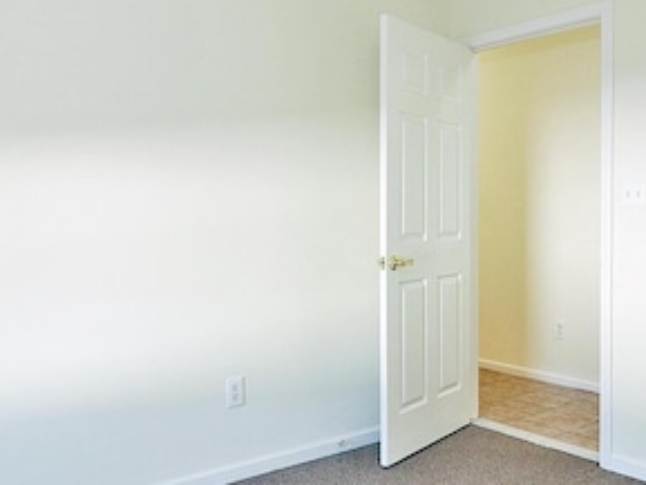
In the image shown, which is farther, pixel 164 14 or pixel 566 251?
pixel 566 251

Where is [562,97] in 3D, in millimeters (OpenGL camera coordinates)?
(1639, 989, -4531)

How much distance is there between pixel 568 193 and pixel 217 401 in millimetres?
2860

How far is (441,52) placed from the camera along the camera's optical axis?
337 cm

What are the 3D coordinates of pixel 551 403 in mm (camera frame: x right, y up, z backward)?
(1412, -993, -4084)

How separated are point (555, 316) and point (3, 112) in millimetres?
3637

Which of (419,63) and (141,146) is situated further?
(419,63)

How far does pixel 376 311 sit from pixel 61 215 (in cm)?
161

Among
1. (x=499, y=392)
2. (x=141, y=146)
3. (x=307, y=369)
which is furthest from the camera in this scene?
(x=499, y=392)

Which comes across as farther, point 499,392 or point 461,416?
point 499,392

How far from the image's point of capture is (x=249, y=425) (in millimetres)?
2980

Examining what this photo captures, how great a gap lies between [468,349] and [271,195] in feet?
4.68

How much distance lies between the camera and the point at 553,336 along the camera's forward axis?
15.1 ft

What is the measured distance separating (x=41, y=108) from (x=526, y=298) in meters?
3.52

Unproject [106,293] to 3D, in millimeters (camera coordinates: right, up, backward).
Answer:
(-817, -196, -2588)

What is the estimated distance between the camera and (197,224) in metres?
2.80

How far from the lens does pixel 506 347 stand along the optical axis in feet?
16.2

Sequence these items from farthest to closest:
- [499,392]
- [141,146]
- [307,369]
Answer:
[499,392] → [307,369] → [141,146]

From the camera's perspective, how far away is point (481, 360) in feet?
16.7

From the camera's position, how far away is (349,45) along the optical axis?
3.28m

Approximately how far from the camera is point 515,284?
191 inches

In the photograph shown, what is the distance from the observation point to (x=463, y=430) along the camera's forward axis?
3.55 m

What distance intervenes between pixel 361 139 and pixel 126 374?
1.56 metres
